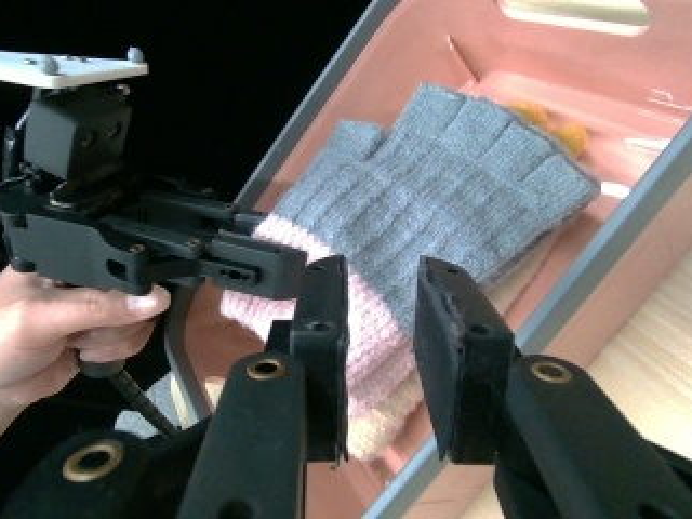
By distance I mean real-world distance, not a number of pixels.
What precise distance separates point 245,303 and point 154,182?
0.275 ft

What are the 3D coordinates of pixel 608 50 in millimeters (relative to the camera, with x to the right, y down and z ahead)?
(121, -96, 218)

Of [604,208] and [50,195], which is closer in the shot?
[50,195]

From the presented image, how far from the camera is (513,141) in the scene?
0.726 ft

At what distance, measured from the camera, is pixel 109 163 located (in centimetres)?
22.6

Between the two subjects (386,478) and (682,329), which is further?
(386,478)

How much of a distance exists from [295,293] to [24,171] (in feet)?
0.43

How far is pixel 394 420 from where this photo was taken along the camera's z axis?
0.23 metres

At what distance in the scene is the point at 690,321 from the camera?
19.5cm

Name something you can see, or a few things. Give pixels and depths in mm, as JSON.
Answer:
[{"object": "grey glove", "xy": [461, 204], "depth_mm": 216}]

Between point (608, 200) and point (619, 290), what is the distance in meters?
0.07

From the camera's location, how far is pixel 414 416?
0.833 feet

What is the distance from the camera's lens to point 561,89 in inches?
10.58

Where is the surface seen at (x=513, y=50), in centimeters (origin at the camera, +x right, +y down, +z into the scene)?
(9.7, -12.1, 27.4)

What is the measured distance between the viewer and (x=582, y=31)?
0.22 meters

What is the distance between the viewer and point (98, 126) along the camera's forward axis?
19.9 centimetres

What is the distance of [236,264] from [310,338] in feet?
0.45

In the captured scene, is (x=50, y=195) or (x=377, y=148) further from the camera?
(x=377, y=148)
